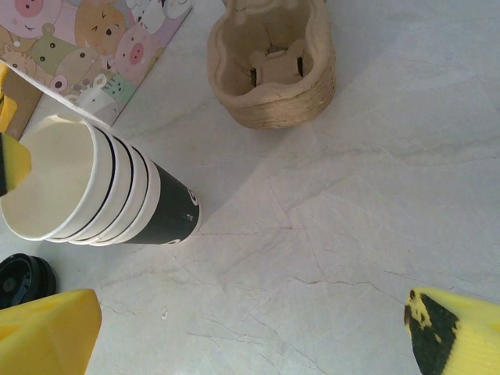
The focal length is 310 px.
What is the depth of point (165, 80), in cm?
41.5
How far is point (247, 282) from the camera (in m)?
0.298
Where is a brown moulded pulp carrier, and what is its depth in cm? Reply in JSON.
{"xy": [271, 62], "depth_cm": 29.9}
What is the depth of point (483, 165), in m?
0.254
